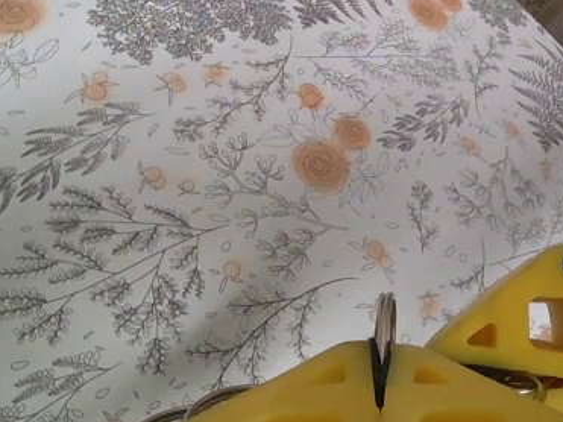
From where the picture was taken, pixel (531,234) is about 431 millimetres away.
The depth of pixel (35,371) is 282 millimetres.
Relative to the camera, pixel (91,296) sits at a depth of 304 millimetres.
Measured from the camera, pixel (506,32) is 542 millimetres away.
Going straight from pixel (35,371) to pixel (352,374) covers 235 millimetres.
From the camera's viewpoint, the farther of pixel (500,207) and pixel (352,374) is pixel (500,207).
